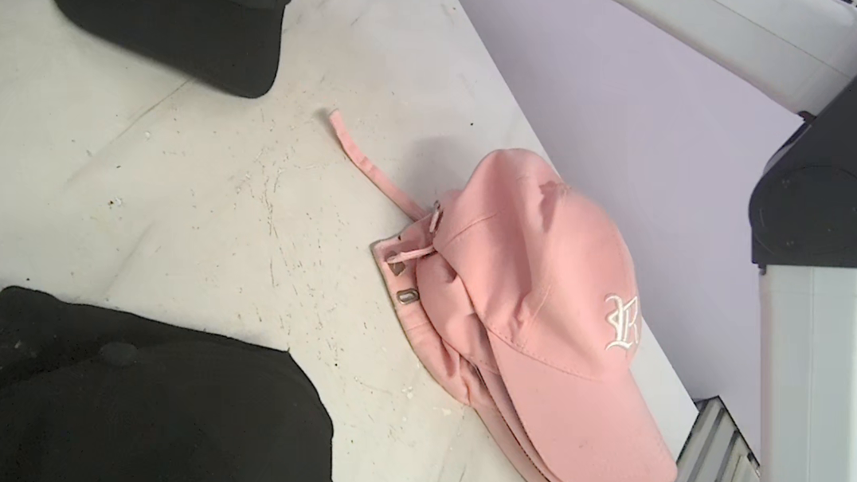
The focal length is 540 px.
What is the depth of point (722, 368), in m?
0.71
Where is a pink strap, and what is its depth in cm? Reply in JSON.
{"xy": [381, 180], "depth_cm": 48.0}
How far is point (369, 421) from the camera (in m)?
0.36
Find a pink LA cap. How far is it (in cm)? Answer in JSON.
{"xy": [518, 276], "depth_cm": 40.5}
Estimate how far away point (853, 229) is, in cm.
31.5
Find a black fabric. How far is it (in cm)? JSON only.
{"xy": [120, 419], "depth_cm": 20.5}
